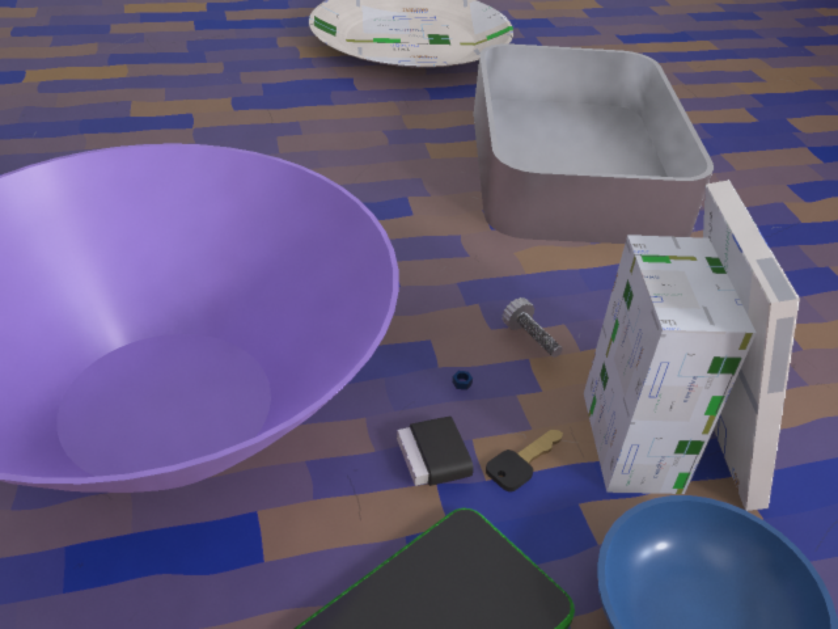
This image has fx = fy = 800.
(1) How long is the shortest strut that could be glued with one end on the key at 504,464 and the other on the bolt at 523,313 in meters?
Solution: 0.051 m.
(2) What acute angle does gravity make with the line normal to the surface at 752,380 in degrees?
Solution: 75°.
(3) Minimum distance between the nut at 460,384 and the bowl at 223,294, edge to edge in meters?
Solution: 0.076 m.
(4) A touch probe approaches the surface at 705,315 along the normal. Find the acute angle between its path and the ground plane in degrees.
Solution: 90°.
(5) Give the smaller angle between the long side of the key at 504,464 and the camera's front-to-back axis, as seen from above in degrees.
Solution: 46°.
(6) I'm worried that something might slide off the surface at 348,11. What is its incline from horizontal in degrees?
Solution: 24°.
